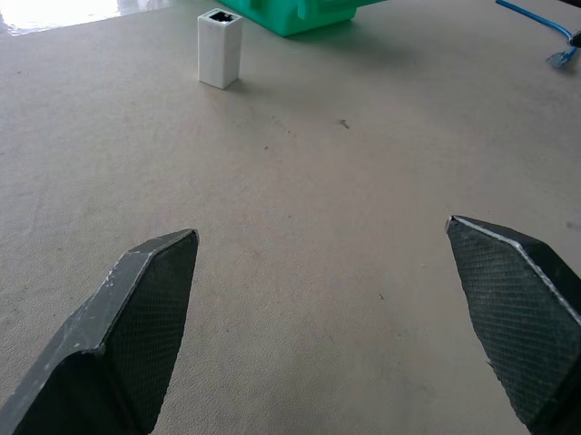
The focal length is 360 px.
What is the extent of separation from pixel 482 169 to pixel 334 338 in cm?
14.2

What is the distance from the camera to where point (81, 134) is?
16.0 centimetres

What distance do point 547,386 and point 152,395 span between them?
74mm

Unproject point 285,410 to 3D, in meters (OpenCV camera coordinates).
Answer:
(-0.001, 0.054, 0.100)

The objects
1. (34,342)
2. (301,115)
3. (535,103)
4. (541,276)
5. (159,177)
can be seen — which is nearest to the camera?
(541,276)

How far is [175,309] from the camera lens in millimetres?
87

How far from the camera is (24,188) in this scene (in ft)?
0.44

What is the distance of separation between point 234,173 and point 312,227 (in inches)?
1.75

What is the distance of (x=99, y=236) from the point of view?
128 millimetres

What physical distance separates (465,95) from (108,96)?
23.8cm

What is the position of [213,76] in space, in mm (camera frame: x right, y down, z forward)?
(-44, -82, 207)

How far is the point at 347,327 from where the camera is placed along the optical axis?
121mm

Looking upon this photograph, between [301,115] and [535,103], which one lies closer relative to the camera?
[301,115]

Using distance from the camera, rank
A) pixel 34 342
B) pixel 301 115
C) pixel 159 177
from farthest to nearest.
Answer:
pixel 301 115 > pixel 159 177 > pixel 34 342

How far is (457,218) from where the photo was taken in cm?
9.6

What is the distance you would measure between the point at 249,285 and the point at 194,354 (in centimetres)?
3.0

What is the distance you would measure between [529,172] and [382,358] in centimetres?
16.0

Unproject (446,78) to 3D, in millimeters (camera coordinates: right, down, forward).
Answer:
(122, -109, 278)

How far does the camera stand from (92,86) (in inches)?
7.39

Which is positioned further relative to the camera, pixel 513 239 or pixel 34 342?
pixel 34 342

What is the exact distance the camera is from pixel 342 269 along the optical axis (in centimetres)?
13.8

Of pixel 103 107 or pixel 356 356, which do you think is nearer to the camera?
pixel 356 356

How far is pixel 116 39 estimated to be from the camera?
0.23 metres
